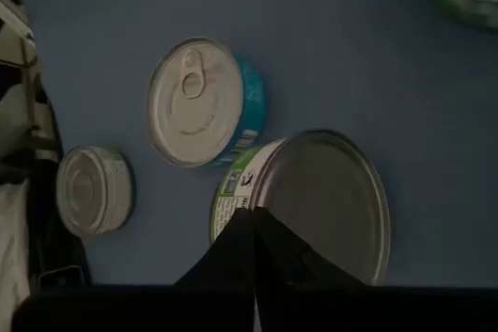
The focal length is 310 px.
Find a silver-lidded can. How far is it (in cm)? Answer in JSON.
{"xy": [94, 190], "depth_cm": 27.2}
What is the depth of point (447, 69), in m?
0.147
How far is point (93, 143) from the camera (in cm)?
33.0
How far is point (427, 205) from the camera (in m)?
0.152
